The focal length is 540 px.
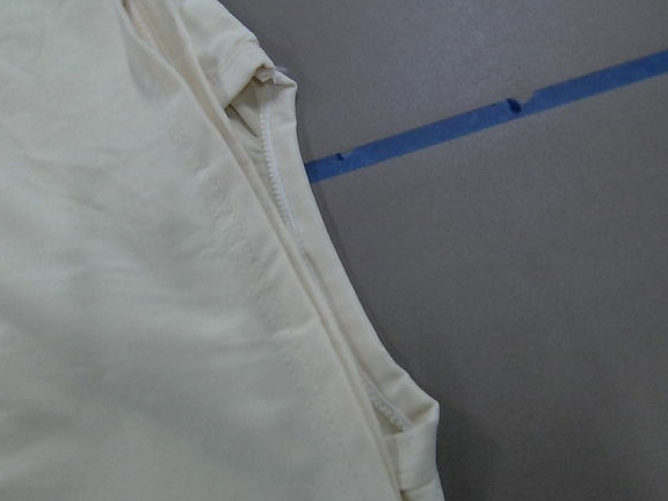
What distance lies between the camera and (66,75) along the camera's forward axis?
26.7cm

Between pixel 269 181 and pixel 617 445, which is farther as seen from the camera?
pixel 269 181

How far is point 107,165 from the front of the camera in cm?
24.3

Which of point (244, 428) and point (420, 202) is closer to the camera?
point (244, 428)

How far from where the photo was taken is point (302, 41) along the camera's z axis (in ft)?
0.822

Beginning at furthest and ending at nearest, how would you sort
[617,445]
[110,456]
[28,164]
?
[28,164] > [110,456] > [617,445]

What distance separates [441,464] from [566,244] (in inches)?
3.71

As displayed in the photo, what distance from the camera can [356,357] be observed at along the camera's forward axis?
20.1cm

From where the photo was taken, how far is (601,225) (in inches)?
8.00

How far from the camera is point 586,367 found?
0.626ft

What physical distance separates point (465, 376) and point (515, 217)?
65mm

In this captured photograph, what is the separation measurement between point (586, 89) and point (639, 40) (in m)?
0.032

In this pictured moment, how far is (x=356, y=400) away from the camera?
0.628 ft

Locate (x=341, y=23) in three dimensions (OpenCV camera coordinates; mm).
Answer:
(4, -106, 249)

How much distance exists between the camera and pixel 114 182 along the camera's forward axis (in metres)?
0.239

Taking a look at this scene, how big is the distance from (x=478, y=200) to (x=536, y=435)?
0.296 feet

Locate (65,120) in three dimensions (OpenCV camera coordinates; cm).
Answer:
(-12.8, -6.2, 25.8)

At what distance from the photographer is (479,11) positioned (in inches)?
9.41

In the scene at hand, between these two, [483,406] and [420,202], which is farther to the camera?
[420,202]

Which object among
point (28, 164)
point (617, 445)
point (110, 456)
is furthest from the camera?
point (28, 164)

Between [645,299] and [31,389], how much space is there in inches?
9.42

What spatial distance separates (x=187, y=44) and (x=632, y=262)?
0.684 ft

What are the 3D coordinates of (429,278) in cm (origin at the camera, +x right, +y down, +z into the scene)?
(3.7, 1.1, 20.9)
